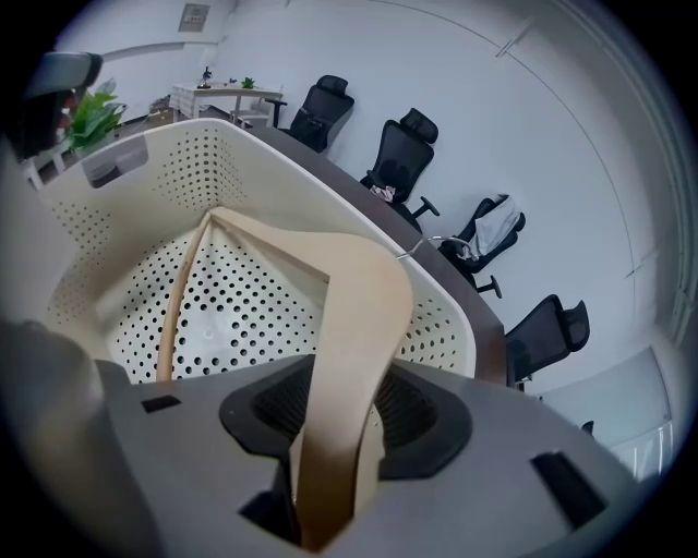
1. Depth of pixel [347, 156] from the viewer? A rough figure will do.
Roughly 156 cm.
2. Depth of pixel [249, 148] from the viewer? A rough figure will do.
Roughly 12 cm.
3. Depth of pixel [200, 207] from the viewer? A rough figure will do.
Roughly 19 cm.
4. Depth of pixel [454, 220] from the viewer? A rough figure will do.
Roughly 136 cm.
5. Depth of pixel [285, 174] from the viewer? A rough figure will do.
Roughly 12 cm.
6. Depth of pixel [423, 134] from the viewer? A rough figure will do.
Roughly 102 cm.
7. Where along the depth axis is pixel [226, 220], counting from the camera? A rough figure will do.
I'd estimate 17 cm.
